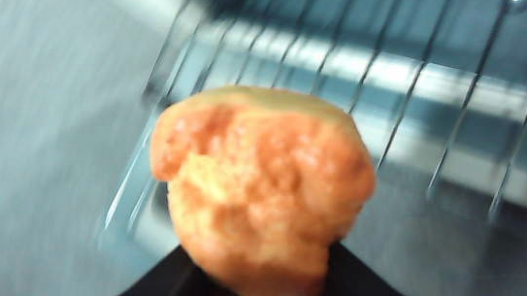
estimated depth of the golden-orange bread at pixel (267, 170) (centimeters): 8.6
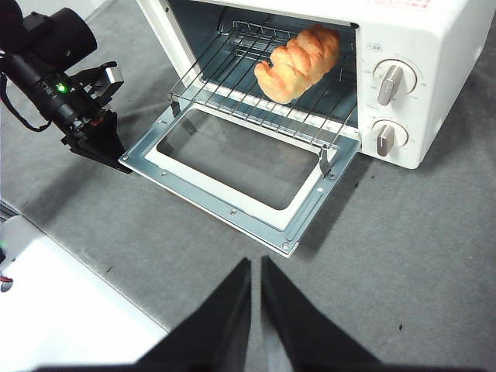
estimated depth of the bread (centimeters): 39.4
